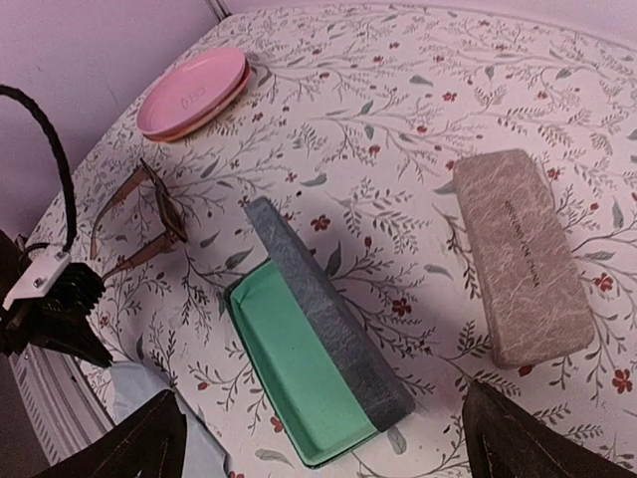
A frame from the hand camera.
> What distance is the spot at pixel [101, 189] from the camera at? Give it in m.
0.468
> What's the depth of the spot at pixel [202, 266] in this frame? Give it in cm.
31.7
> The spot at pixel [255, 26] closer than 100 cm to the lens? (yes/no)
yes
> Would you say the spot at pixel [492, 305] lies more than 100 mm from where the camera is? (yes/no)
yes
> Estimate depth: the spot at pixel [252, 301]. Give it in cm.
27.7
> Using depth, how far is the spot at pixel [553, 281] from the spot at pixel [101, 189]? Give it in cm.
58.8
